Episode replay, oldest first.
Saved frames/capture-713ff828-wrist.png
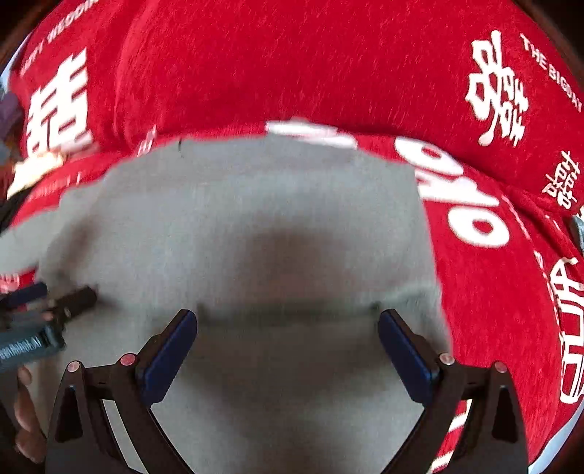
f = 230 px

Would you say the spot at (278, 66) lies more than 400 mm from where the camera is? No
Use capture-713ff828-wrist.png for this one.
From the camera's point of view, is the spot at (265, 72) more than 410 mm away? No
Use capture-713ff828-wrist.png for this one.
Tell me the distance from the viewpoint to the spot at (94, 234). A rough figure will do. 177 mm
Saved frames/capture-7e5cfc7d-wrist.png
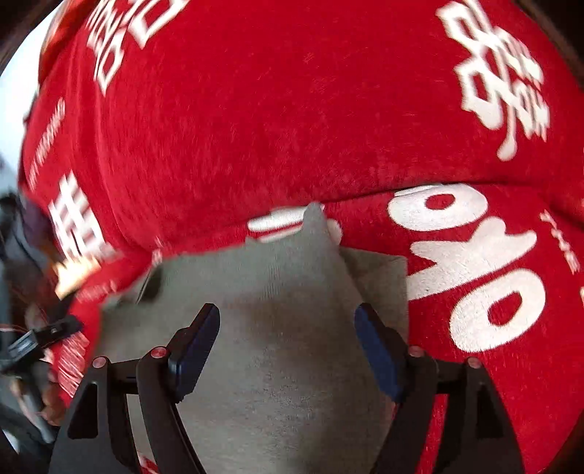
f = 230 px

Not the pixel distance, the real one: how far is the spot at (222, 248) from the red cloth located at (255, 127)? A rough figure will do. 165 mm
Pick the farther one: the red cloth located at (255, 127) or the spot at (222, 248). The spot at (222, 248)
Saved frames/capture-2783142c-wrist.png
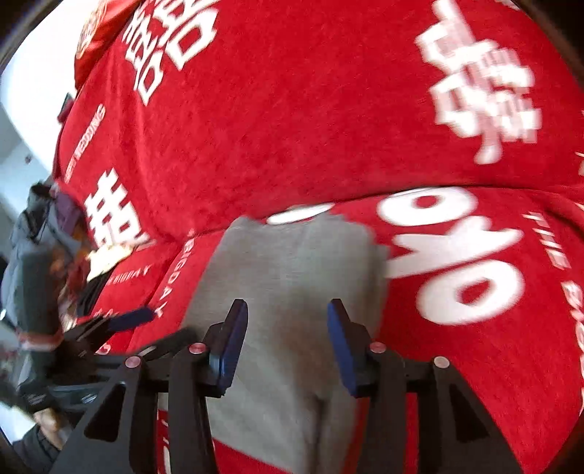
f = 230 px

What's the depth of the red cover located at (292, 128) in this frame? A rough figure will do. 237 mm
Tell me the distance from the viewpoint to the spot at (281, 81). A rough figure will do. 204 mm
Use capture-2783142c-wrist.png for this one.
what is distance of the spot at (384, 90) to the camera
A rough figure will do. 176 mm
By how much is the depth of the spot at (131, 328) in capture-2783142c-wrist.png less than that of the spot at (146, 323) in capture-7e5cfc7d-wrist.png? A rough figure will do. 57 mm
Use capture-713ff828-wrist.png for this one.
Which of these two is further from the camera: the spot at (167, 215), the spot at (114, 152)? The spot at (114, 152)
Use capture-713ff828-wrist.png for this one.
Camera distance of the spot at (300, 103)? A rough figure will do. 251 mm
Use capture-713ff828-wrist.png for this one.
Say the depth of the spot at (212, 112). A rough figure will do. 268 mm
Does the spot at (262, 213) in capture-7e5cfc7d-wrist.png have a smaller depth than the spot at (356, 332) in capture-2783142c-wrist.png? No
